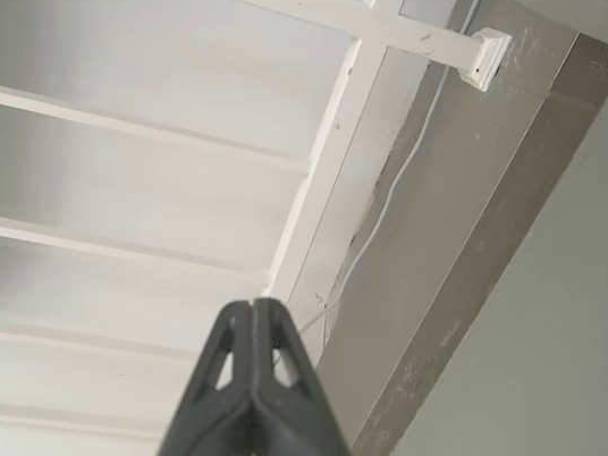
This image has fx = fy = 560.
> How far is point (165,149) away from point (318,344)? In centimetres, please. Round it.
approx 49 cm
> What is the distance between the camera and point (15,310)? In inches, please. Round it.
Maybe 40 in.
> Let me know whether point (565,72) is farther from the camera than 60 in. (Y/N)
N.
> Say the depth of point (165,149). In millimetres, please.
Somewhere near 1003 mm.
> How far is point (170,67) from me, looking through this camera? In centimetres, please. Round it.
Depth: 95 cm.
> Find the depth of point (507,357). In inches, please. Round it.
Roughly 28 in from the viewpoint.
